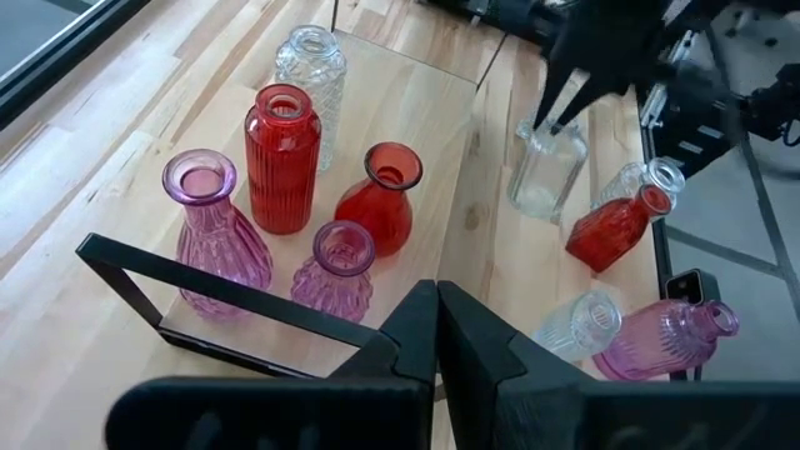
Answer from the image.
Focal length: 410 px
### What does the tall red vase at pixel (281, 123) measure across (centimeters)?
4.8 centimeters

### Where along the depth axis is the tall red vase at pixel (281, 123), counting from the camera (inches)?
It's 10.0 inches away.

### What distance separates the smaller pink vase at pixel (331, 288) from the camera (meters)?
The depth is 0.254 meters.

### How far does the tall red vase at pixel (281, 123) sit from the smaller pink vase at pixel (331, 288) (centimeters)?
About 10.8 centimeters.

